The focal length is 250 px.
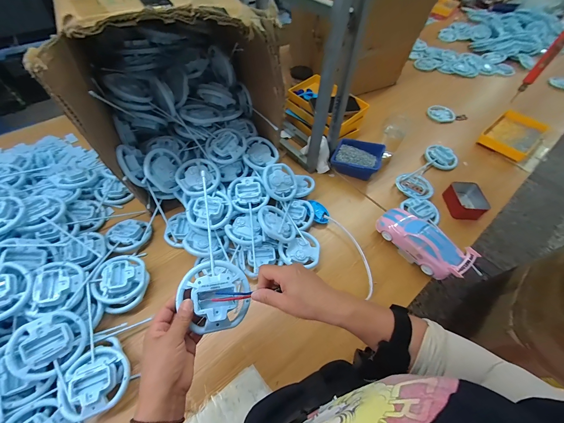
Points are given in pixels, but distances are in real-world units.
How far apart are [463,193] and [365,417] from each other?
70.3cm

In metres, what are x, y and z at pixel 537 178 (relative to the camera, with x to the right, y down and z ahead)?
(1.315, -0.170, 1.278)

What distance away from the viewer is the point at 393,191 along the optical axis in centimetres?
70.0

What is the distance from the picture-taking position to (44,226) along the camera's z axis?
54.1 cm

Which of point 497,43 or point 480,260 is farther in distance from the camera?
point 480,260

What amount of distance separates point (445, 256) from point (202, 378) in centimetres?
53.8

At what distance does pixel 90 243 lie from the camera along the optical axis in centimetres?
55.9

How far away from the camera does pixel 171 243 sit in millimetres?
606

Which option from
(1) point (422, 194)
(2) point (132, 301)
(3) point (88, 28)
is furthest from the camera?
(1) point (422, 194)

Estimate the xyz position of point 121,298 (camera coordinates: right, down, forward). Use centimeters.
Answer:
(-33.0, 17.8, 50.9)

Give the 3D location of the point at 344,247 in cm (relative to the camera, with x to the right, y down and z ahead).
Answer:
(15.9, 9.2, 62.9)

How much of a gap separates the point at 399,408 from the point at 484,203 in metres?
0.656

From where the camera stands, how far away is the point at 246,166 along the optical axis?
65.1 cm

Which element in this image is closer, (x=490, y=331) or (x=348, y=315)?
(x=348, y=315)

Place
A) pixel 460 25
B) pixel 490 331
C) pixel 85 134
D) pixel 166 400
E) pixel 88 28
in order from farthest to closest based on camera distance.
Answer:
pixel 460 25, pixel 490 331, pixel 85 134, pixel 88 28, pixel 166 400

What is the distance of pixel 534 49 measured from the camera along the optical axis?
834 mm

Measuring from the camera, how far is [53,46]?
37.1 centimetres

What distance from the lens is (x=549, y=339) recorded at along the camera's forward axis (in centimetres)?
71.0

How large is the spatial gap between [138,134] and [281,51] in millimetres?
709

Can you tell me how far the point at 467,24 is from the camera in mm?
1091

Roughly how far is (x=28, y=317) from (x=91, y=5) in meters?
0.557

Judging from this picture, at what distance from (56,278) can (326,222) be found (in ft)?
1.915
